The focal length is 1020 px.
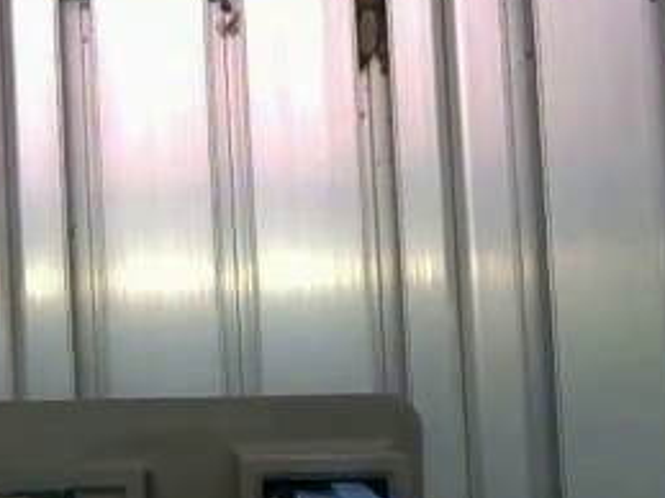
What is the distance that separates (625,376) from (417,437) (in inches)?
2.37

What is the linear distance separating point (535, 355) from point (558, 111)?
2.65 inches

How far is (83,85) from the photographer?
0.925 feet

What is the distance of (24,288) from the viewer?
26.9 cm

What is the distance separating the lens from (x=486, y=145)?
28.6 cm

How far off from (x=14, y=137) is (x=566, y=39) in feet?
0.50

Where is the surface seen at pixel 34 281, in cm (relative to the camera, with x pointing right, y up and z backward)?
(-7.9, -0.9, -27.0)

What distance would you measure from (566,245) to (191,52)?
114 millimetres

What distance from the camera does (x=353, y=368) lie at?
0.893 ft

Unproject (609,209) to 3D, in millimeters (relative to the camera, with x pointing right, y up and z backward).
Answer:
(76, 10, -286)

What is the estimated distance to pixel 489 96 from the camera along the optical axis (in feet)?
0.95

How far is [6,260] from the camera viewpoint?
0.892ft

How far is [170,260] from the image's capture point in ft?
0.90

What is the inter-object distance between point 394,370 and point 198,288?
57 millimetres

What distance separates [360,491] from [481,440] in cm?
5.2

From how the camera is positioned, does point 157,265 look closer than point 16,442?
No

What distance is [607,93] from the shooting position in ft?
0.95

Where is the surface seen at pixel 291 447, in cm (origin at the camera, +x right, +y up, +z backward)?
(-1.0, -4.9, -24.9)

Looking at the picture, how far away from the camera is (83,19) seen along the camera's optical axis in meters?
0.29
